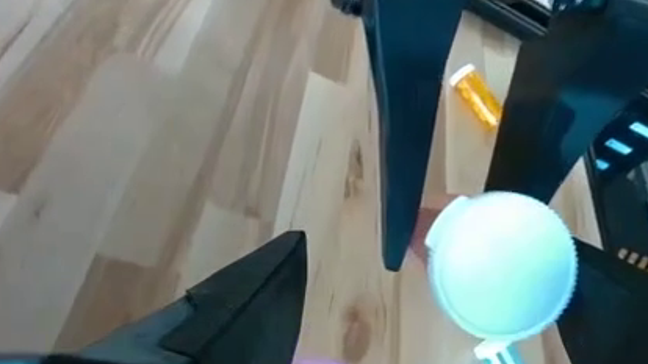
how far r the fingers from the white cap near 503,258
2.2cm
